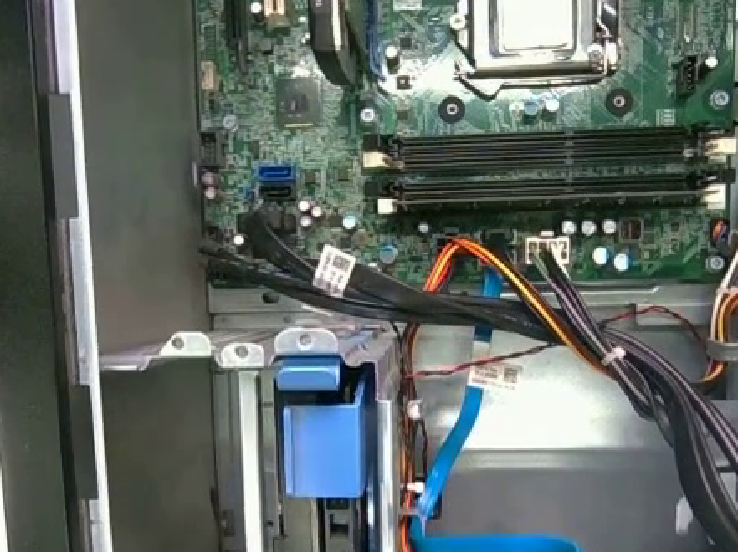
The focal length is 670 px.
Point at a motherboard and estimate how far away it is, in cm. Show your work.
Location: (526, 99)
Opposite edges: (199, 113), (732, 113)
Size in pixels = 732 - 199 = 533 px
Actual size ≈ 24.5 cm
Depth = focal length * actual size / size in pixels = 670 * 24.5 / 533 = 30.8 cm
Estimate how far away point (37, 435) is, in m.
0.17
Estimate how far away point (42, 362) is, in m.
0.17
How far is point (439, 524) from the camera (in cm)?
34.8
